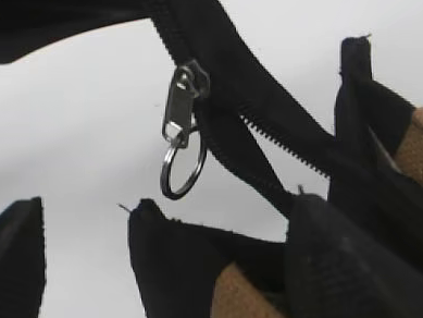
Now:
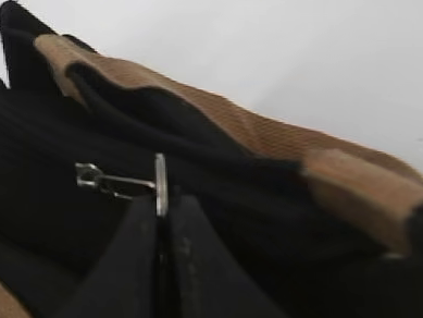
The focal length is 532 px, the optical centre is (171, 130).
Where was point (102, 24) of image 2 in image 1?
[263, 31]
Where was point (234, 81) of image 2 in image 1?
hidden
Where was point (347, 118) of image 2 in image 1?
out of view
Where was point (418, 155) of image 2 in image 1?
out of view
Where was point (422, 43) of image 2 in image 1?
out of view
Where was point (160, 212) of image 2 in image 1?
on the gripper
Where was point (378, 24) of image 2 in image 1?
out of view
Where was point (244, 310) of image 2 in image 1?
on the gripper
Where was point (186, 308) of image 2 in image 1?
on the gripper
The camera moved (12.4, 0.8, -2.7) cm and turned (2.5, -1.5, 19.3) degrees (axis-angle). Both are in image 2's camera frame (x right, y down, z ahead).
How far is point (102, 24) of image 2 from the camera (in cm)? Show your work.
Same point in image 1: (263, 31)
Lens distortion: small
With the camera's turn undone = (263, 31) rotated by (-2.5, 1.5, -19.3) degrees = (242, 27)
Disparity in x = 242 − 102 = 140 px
Pixels from centre = 242 − 171 = 71 px
Depth = (focal length × move right − pixels from centre × move ahead) / disparity = (532 × 12.4 − 71 × (-2.7)) / 140 = (6596.8 − (-191.7)) / 140 = 6788.5 / 140 = 48.5 cm
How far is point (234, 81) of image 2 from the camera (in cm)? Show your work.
Same point in image 1: hidden, so can't triangulate
Depth ≈ 39.0 cm
